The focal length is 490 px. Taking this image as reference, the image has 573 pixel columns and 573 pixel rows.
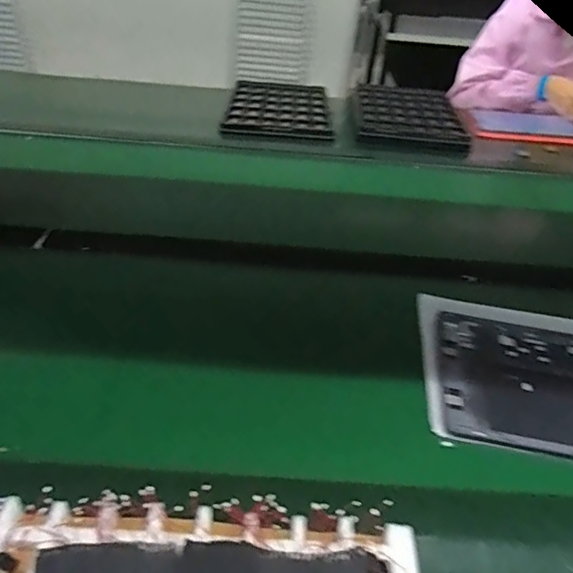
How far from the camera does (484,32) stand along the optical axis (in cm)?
121.6

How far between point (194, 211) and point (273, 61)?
1.81 metres

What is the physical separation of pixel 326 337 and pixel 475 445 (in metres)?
0.33

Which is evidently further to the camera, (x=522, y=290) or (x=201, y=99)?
(x=201, y=99)

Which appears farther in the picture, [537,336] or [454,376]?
[537,336]

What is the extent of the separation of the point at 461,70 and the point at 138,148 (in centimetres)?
84.4

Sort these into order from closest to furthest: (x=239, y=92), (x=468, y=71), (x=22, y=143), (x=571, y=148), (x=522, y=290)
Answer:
(x=522, y=290) < (x=22, y=143) < (x=571, y=148) < (x=239, y=92) < (x=468, y=71)

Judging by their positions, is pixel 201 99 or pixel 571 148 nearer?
pixel 571 148

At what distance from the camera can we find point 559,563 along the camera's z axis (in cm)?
37.4

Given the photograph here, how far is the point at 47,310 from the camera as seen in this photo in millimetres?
640

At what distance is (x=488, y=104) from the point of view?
3.875 ft

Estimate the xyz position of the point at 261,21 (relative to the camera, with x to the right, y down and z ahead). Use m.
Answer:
(-0.117, -1.225, 2.279)

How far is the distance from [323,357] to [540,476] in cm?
37.4

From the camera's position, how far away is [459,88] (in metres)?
1.24

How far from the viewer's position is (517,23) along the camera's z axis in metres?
1.15

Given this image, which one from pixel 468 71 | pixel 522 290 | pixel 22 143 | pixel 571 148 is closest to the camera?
pixel 522 290

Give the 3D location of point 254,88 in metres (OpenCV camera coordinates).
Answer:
(-0.075, -0.461, 1.146)

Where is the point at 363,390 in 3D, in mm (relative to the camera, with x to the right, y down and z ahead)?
(77, 104, 491)

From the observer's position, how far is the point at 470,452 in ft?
1.45

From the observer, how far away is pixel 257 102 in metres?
1.09

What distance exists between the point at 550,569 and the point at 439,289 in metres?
0.37

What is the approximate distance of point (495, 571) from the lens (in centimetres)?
36.7

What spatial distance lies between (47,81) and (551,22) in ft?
3.79
